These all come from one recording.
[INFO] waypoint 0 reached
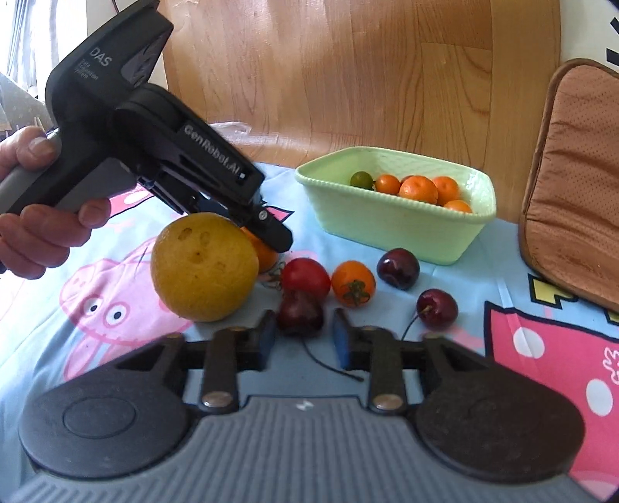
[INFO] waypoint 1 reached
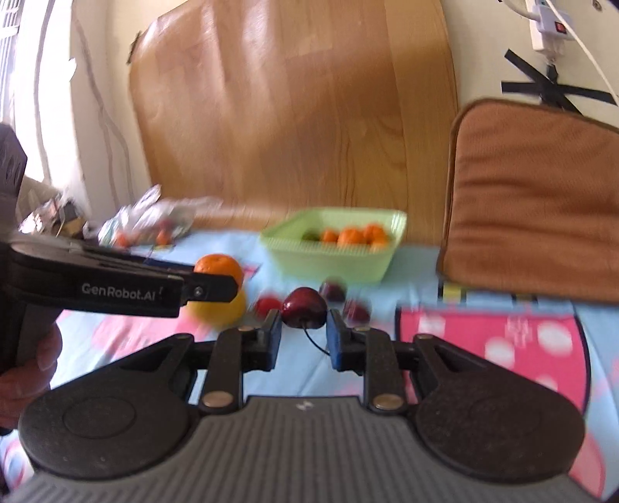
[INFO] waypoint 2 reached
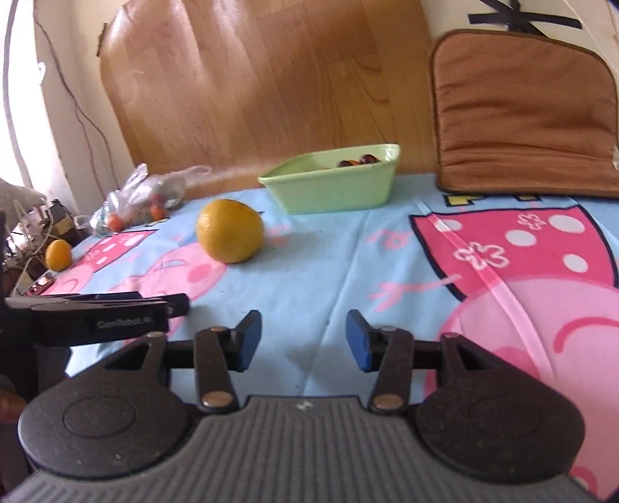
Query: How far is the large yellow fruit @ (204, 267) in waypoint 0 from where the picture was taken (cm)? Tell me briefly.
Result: Looks like 14.4 cm.
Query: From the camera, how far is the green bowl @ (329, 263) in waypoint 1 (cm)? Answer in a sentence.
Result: That's 31.2 cm.
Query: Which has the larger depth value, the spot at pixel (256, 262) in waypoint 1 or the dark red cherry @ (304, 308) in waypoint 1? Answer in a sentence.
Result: That would be the spot at pixel (256, 262) in waypoint 1.
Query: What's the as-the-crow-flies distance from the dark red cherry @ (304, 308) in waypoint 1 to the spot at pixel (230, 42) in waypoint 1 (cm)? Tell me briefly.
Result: Around 53.6 cm.
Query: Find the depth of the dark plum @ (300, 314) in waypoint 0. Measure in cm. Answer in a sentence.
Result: The dark plum @ (300, 314) in waypoint 0 sits about 15.1 cm away.
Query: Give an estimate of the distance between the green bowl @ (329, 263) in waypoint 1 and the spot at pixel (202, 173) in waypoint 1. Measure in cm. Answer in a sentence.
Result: My estimate is 44.1 cm.
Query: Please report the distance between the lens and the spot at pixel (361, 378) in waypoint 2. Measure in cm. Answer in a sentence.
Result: It's roughly 13.4 cm from the lens.
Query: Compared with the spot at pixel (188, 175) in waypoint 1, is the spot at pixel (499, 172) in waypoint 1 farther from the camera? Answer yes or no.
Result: No.
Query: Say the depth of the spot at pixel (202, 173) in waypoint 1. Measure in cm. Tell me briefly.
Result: 62.0 cm, roughly.
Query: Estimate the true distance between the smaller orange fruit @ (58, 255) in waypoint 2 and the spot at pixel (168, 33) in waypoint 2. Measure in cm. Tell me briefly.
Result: About 50.7 cm.
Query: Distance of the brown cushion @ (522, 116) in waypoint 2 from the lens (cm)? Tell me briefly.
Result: Roughly 31.1 cm from the viewpoint.
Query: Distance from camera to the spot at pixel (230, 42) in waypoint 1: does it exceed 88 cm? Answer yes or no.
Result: No.
